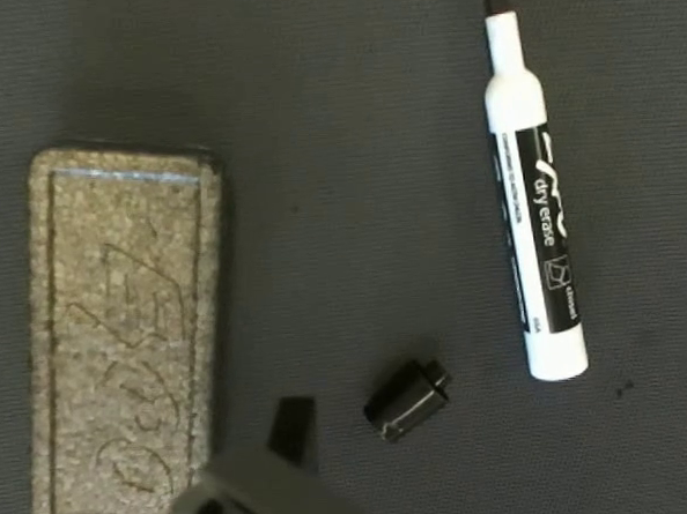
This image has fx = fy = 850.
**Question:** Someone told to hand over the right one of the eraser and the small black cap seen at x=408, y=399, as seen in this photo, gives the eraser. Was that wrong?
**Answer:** yes

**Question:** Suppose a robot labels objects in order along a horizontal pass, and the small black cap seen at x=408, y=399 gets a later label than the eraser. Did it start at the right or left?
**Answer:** left

